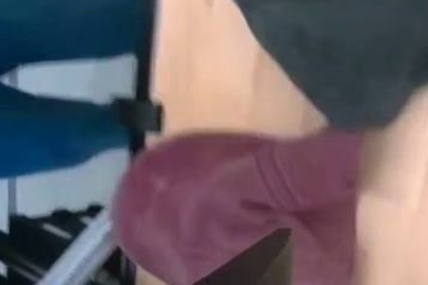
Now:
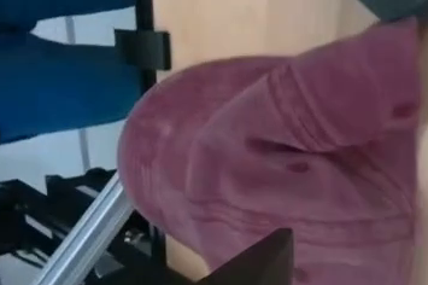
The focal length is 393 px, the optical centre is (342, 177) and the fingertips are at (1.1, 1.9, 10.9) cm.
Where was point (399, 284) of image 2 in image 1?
out of view
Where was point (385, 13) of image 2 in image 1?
[338, 125]
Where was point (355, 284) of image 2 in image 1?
out of view
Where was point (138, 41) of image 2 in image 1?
[134, 108]
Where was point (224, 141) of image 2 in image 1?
[218, 199]
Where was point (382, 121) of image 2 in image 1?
[334, 191]
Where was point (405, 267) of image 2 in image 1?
out of view
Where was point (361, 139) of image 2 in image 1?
[318, 203]
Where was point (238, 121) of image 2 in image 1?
[231, 185]
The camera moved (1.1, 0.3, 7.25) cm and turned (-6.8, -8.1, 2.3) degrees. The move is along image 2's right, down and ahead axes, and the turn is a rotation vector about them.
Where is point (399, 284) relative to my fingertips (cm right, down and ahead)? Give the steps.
Match in image 1: out of view, so can't triangulate
Estimated depth ≈ 17.6 cm
Right of the camera = (x − centre x) × depth / focal length = (399 − 342) × 17.6 / 393 = 2.6 cm
Down from the camera = (y − centre y) × depth / focal length = (284 − 177) × 17.6 / 393 = 4.8 cm
From the fingertips = (right, down, depth) − fingertips = (2.6, 4.8, 17.6) − (1.1, 1.9, 10.9) = (1.5, 2.9, 6.7) cm
Would the fingertips close on that exact spot? no
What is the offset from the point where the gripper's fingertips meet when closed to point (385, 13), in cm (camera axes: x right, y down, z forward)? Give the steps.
Match in image 1: (338, 125)
Lens distortion: small
With the camera's turn undone = (338, 125) rotated by (6.8, 8.1, -2.3) degrees = (391, 75)
Disparity in y = 75 − 13 = 62 px
Pixels from centre = 75 − 177 = -102 px
Depth = (focal length × move down − pixels from centre × move ahead) / disparity = (393 × 0.3 − (-102) × 7.25) / 62 = (117.9 − (-739.5)) / 62 = 857.4 / 62 = 13.8 cm
Right of the camera = (x − centre x) × depth / focal length = (385 − 342) × 13.8 / 393 = 1.5 cm
Down from the camera = (y − centre y) × depth / focal length = (13 − 177) × 13.8 / 393 = -5.8 cm
From the fingertips = (right, down, depth) − fingertips = (1.5, -5.8, 13.8) − (1.1, 1.9, 10.9) = (0.4, -7.7, 2.9) cm
Would the fingertips close on that exact spot? no
